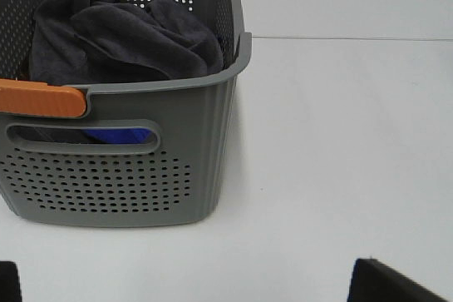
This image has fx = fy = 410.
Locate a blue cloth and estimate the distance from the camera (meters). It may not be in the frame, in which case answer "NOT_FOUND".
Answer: [116, 136], 0.360 m
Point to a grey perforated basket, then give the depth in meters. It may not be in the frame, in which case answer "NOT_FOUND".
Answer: [113, 165], 0.355 m
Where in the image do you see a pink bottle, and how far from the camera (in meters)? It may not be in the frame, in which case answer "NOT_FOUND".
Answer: NOT_FOUND
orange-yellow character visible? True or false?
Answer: false
